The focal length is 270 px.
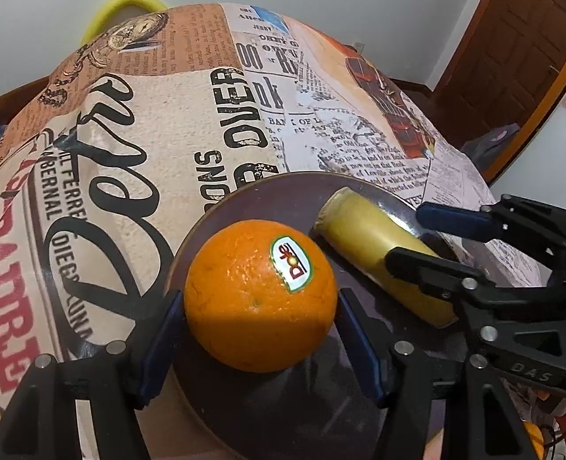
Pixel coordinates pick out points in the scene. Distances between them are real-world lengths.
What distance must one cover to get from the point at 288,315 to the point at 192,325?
39mm

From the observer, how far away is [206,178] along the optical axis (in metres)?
0.20

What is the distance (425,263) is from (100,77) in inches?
12.96

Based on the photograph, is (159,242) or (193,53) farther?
(193,53)

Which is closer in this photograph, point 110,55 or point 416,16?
point 110,55

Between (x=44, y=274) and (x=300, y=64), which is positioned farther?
(x=300, y=64)

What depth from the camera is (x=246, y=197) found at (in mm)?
169

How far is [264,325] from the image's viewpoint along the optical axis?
3.52 inches

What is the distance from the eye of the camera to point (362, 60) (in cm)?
41.1

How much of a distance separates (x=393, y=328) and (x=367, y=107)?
27.0cm

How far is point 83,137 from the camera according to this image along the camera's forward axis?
170mm

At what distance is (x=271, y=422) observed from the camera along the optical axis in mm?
106

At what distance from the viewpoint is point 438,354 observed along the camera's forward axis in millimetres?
138

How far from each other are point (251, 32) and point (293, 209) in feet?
1.04

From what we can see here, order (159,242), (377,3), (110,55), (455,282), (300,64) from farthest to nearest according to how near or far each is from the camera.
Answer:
(377,3)
(300,64)
(110,55)
(159,242)
(455,282)

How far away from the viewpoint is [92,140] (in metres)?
0.18

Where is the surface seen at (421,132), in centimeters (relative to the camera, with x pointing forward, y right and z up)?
(31.5, 18.8, 12.8)

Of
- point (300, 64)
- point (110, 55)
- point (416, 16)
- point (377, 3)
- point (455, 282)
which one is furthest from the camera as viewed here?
point (416, 16)

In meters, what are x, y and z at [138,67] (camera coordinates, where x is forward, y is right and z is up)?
(0.234, -0.159, 0.183)

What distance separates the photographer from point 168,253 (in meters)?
0.16

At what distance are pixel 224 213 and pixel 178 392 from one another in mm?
103

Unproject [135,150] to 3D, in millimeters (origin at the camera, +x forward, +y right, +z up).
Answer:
(197, -123, 67)

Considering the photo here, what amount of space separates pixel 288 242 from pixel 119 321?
0.10m
